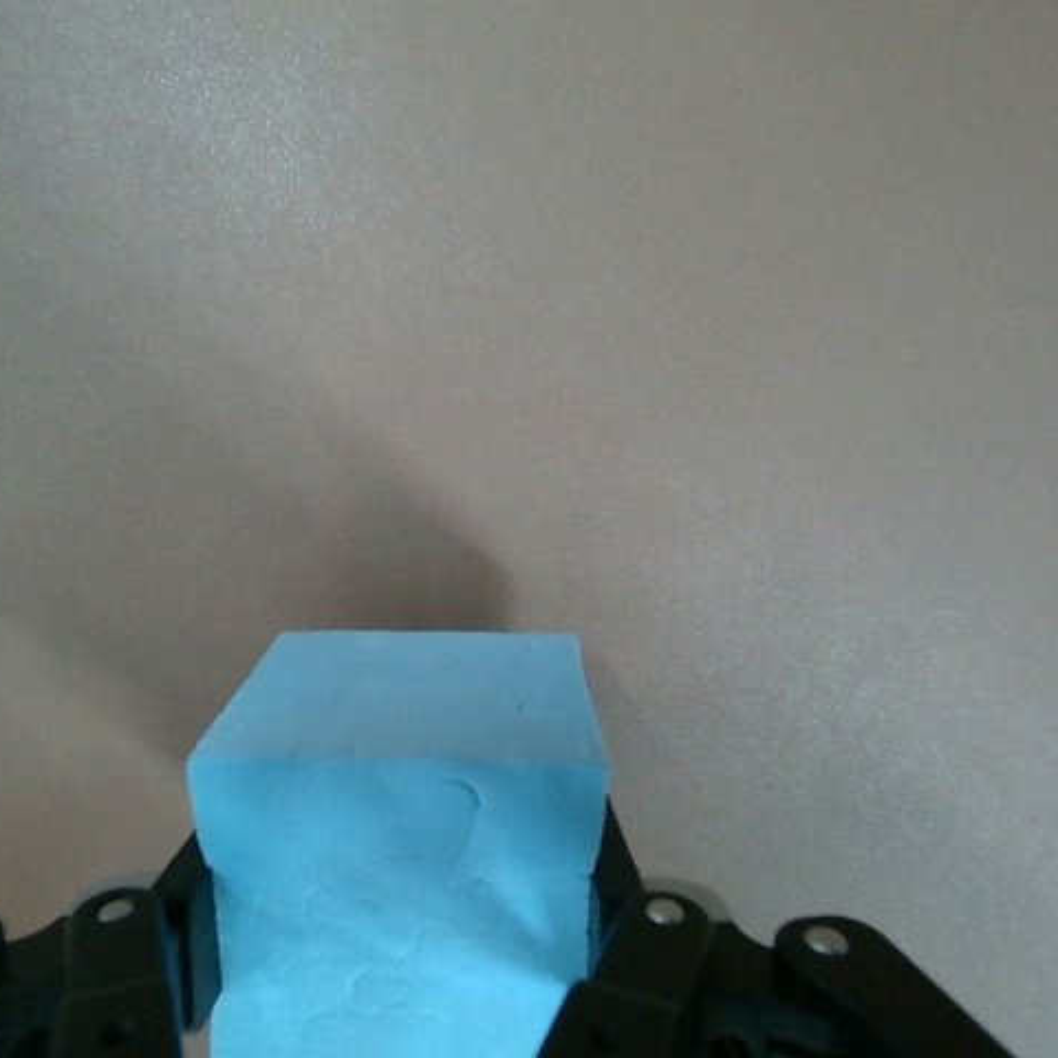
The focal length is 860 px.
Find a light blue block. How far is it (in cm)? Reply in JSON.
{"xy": [400, 787], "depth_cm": 12.1}
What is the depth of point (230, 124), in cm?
18.4
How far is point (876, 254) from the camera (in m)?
0.19
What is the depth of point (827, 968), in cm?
10.0
